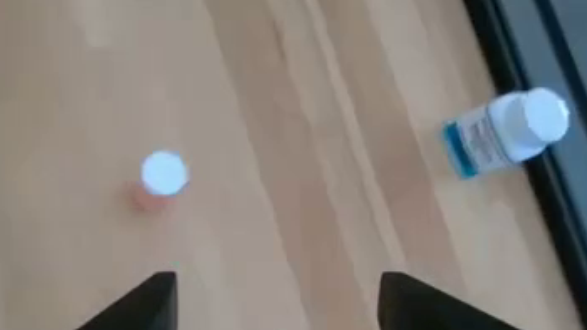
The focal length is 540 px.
Prompt: What's the depth to the small bottle at pixel (505,131)?
A: 39cm
B: 15cm
C: 24cm
Response: A: 39cm

Prompt: Give your best guess for how wide the small bottle at pixel (505,131) is.
A: 5cm
B: 3cm
Response: A: 5cm

